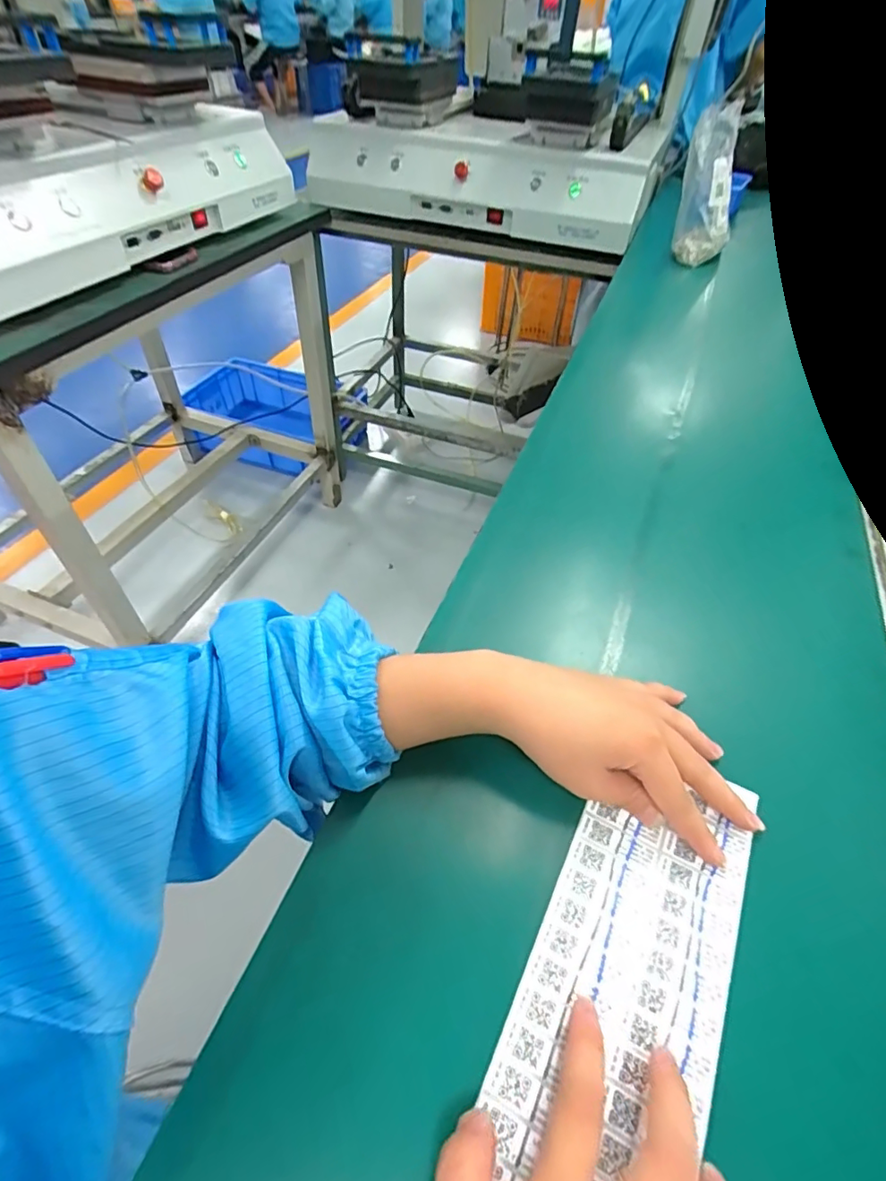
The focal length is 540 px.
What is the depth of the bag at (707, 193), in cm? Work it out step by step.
Endpoints: (723, 102), (695, 267)
Physical size ≈ 27.0 cm
Size in pixels = sqrt((723 - 695)^2 + (267 - 102)^2) = 167 px
Distance from the camera = focal length * physical size / size in pixels = 540 * 27.0 / 167 = 87.3 cm
